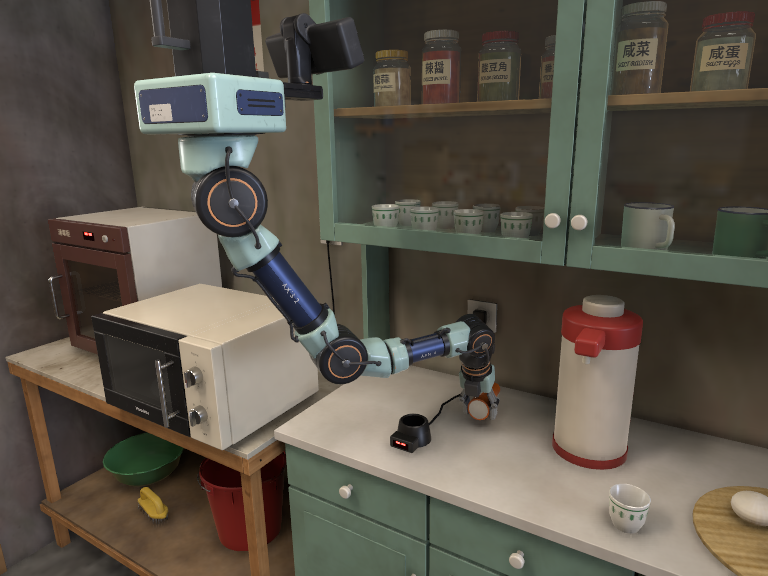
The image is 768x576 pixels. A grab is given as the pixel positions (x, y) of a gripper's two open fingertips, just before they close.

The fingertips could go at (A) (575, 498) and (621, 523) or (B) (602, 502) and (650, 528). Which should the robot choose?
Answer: B

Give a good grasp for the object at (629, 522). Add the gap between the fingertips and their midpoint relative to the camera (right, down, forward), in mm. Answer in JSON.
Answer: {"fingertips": [[600, 511], [656, 525]], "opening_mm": 90, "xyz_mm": [426, 404, 942]}

